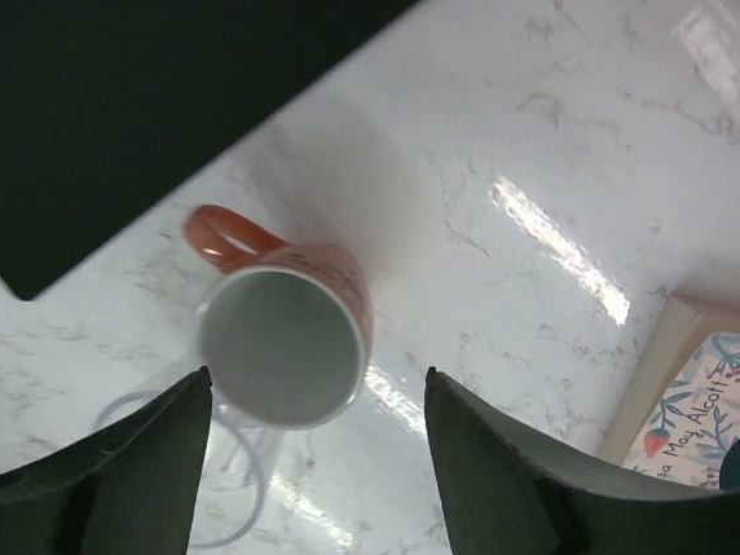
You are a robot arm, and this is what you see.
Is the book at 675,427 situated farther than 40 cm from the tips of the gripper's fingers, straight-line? No.
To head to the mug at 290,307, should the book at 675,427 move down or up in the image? Up.
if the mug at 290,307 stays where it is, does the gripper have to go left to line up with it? Yes.
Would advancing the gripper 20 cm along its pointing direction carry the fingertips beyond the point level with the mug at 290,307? Yes.
